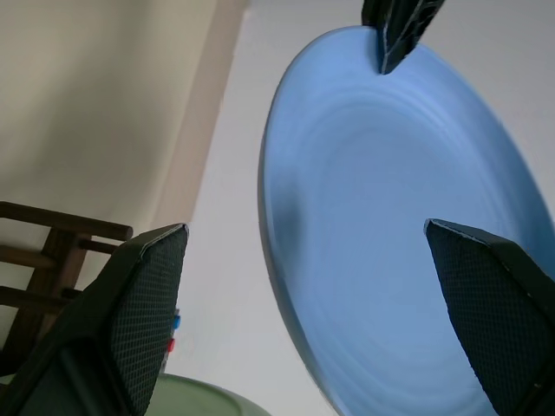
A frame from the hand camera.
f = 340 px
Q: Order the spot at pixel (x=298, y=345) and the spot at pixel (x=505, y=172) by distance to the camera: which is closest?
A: The spot at pixel (x=298, y=345)
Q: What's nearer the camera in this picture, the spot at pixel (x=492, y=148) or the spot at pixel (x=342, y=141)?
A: The spot at pixel (x=342, y=141)
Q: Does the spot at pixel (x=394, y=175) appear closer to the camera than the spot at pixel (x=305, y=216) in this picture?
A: No
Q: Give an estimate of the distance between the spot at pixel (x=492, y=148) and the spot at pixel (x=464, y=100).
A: Approximately 4 cm
